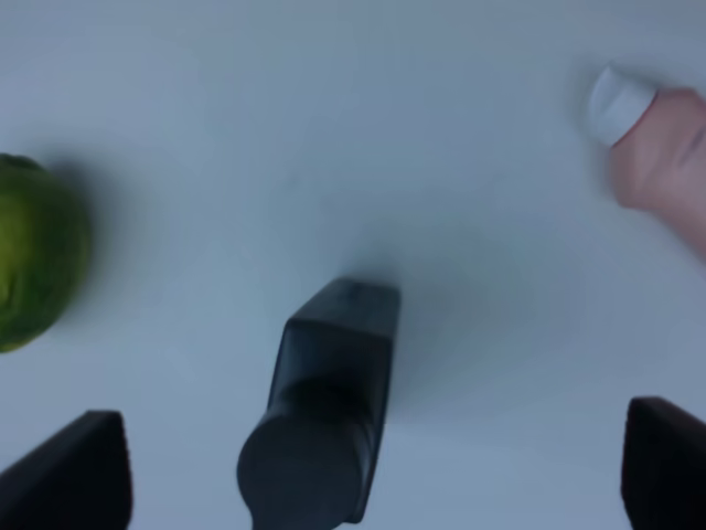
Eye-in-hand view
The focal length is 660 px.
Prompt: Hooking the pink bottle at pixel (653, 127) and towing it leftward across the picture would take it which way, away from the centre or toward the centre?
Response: Toward the centre

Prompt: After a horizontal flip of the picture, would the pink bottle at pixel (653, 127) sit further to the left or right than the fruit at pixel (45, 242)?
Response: Left

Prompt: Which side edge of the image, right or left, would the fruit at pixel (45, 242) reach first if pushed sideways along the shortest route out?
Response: Left

